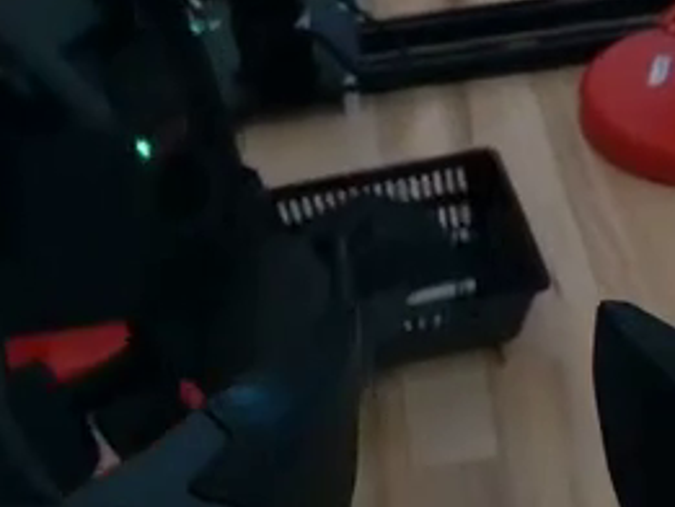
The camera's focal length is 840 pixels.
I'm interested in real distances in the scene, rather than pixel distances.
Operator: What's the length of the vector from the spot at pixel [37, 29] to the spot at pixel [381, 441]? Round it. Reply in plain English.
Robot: distance from the spot at pixel [37, 29] to the spot at pixel [381, 441] is roughly 28 centimetres
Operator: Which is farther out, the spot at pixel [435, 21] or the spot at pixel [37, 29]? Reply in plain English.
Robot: Depth comparison of the spot at pixel [435, 21] and the spot at pixel [37, 29]: the farther is the spot at pixel [435, 21].
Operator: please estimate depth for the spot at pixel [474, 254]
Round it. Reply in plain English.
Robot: The spot at pixel [474, 254] sits 48 centimetres from the camera.
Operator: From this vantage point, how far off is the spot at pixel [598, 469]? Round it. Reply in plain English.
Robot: Measured from the camera, the spot at pixel [598, 469] is 38 centimetres away.
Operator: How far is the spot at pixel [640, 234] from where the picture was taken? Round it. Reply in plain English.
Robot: The picture puts the spot at pixel [640, 234] at a depth of 48 centimetres.
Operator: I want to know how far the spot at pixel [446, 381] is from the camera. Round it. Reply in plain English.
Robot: In this image, the depth of the spot at pixel [446, 381] is roughly 43 centimetres.
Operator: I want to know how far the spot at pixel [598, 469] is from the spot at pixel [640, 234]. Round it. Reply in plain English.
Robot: A string stretched from the spot at pixel [598, 469] to the spot at pixel [640, 234] would measure 16 centimetres.
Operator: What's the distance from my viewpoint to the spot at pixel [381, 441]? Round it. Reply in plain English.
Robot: From the viewpoint of this photo, the spot at pixel [381, 441] is 42 centimetres away.
